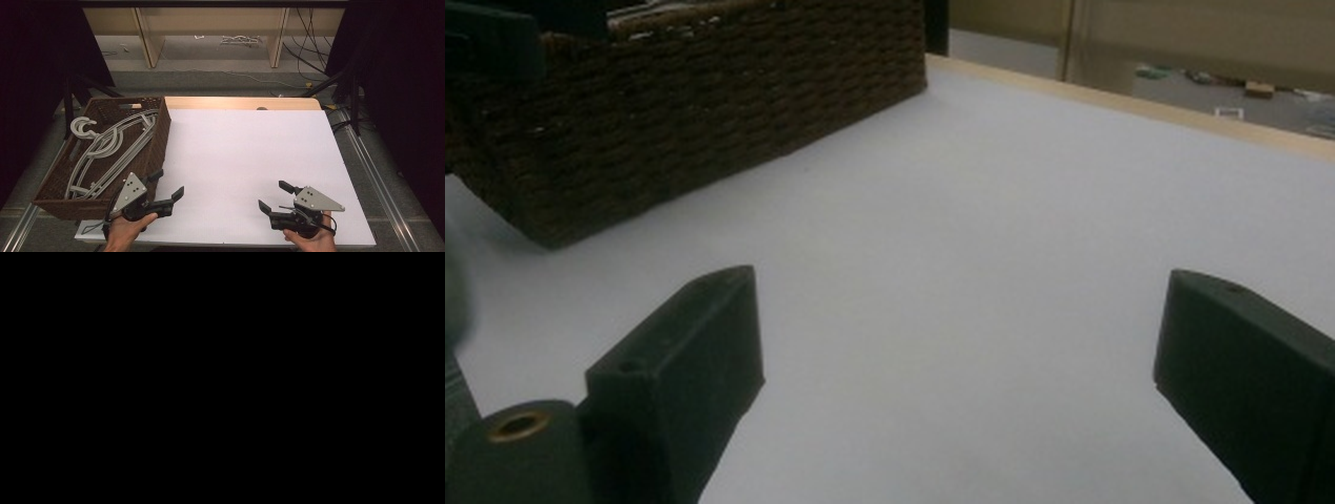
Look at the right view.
In this image, is the basket near (701, 89) over 200 mm away from the camera?
Yes

what depth is the spot at pixel (891, 64) at
Depth: 496 mm.

Give the 3D distance separating the spot at pixel (1167, 362) and the basket near (701, 89).
That's roughly 362 mm.

which is nearer, the spot at pixel (1326, 498) or the spot at pixel (1167, 362)
The spot at pixel (1326, 498) sits closer.

